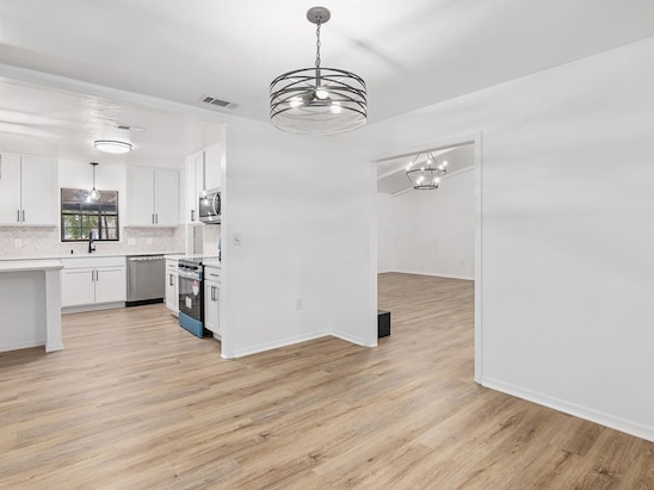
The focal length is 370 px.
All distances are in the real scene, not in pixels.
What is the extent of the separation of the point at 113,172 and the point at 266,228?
13.8 ft

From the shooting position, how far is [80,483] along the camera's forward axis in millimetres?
1879

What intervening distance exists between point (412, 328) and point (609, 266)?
2.75m

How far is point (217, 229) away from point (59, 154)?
275 cm

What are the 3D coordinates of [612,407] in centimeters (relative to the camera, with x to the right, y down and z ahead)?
(192, 109, 251)

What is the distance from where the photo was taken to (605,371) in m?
2.54

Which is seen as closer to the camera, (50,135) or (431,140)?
(431,140)

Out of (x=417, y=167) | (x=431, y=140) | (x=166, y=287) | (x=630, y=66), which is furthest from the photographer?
(x=417, y=167)

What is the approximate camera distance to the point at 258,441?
2.29 metres

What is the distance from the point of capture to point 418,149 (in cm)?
362

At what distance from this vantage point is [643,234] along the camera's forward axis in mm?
2374

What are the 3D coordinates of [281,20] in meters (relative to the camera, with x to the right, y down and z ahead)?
(-0.27, -1.31, 2.12)

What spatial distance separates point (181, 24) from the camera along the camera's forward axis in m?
2.16

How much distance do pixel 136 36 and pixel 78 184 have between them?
4.99 m

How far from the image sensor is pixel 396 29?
2.22 meters

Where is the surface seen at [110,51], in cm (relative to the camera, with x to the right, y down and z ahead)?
(-151, -134, 249)

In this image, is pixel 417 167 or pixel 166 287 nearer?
pixel 166 287

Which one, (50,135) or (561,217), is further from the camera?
(50,135)

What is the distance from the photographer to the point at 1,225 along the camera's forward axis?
18.4 feet

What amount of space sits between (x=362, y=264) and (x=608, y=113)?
2519 millimetres

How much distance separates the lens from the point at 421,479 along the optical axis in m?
1.95

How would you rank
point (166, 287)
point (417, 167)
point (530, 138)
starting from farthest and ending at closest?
point (417, 167) > point (166, 287) > point (530, 138)

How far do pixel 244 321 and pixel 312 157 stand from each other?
2.08 m
